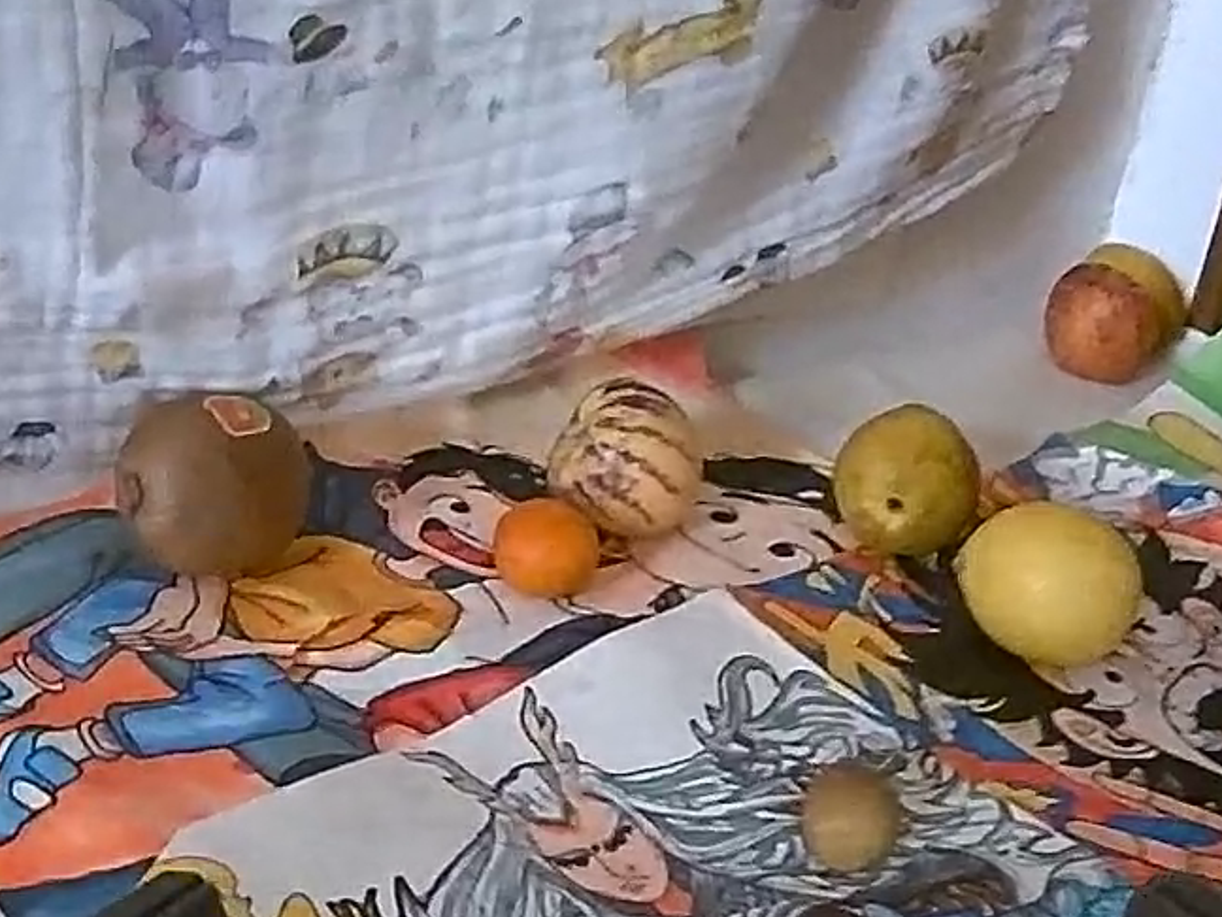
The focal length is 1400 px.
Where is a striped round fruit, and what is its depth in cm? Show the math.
Location: (625, 459)
Edges: (570, 423), (696, 496)
Size in the image = sqrt((696 - 570)^2 + (496 - 423)^2) = 146 px
Physical size: about 4.9 cm
Depth = focal length * physical size / size in the image = 1400 * 4.9 / 146 = 47.0 cm
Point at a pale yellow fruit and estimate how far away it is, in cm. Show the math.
Location: (1055, 587)
Edges: (969, 538), (1129, 627)
Size in the image = sqrt((1129 - 969)^2 + (627 - 538)^2) = 183 px
Physical size: about 6.2 cm
Depth = focal length * physical size / size in the image = 1400 * 6.2 / 183 = 47.4 cm
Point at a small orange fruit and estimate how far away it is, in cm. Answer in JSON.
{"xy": [542, 544], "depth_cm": 44.1}
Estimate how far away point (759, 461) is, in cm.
56.9
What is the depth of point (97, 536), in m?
0.41
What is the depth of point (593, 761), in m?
0.38
